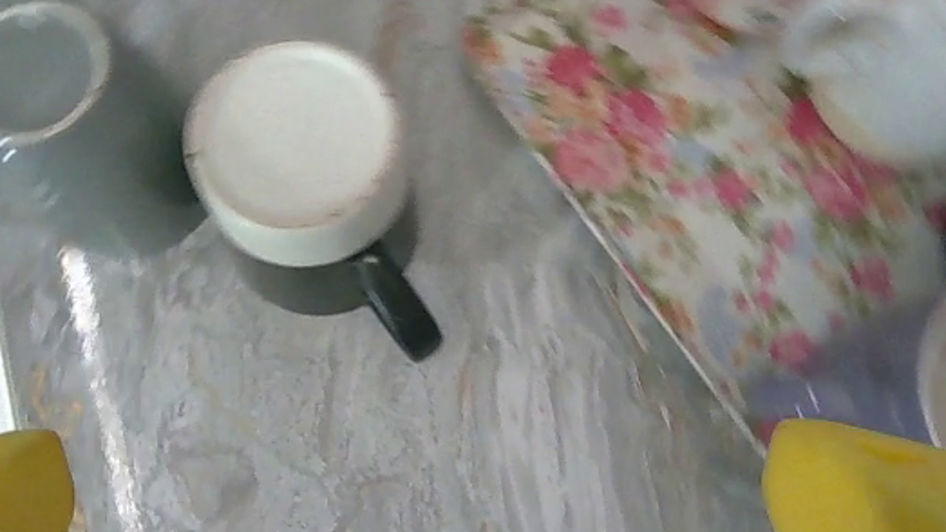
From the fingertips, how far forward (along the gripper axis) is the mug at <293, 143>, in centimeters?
14.0 centimeters.
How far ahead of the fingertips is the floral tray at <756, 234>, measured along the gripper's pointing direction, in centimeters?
21.2 centimeters.
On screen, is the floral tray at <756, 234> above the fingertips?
Yes.
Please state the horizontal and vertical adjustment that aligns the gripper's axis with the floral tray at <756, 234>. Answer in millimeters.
Right by 158 millimeters / down by 83 millimeters.
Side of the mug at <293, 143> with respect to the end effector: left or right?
Left.
